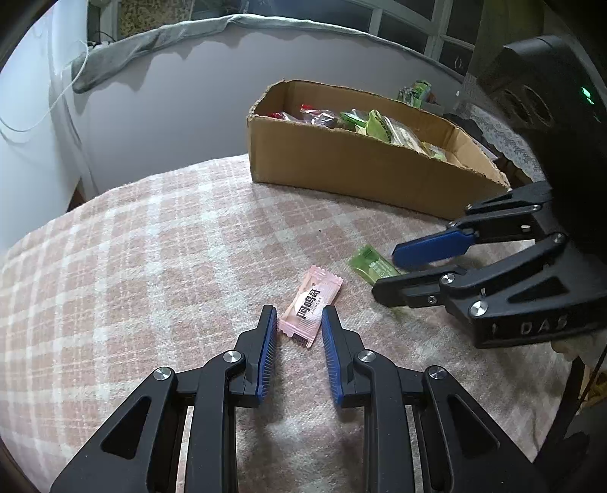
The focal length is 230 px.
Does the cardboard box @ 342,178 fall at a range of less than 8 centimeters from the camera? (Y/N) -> N
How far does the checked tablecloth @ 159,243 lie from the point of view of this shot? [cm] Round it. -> about 15 centimeters
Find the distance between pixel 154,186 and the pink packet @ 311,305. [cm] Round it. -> about 18 centimeters
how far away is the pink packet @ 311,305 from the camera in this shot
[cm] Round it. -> about 13 centimeters
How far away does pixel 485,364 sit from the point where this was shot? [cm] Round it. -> about 11 centimeters
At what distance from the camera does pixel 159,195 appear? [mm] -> about 180 millimeters
